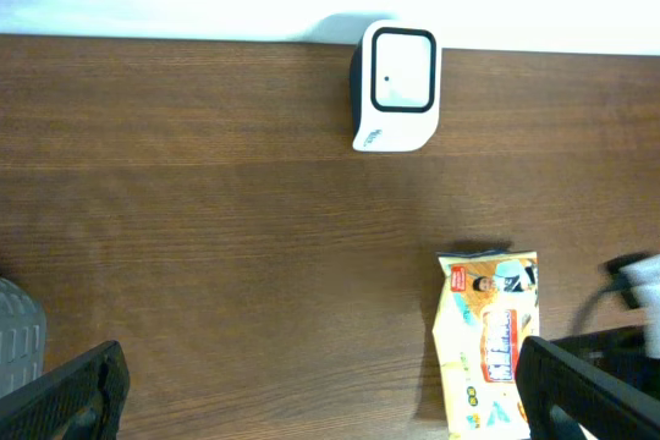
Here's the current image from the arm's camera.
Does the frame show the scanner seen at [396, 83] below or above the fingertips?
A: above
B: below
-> A: above
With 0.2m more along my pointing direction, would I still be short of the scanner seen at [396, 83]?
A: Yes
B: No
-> A: Yes
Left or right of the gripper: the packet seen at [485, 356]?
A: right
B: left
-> A: right
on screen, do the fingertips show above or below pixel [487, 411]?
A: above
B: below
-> A: above
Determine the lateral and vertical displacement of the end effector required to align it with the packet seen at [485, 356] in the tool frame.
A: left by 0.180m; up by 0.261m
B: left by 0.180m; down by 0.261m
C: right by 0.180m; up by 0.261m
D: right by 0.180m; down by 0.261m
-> D: right by 0.180m; down by 0.261m
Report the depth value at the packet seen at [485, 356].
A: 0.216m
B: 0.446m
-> B: 0.446m
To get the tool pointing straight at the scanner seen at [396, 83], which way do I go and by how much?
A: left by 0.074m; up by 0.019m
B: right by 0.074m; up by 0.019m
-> B: right by 0.074m; up by 0.019m
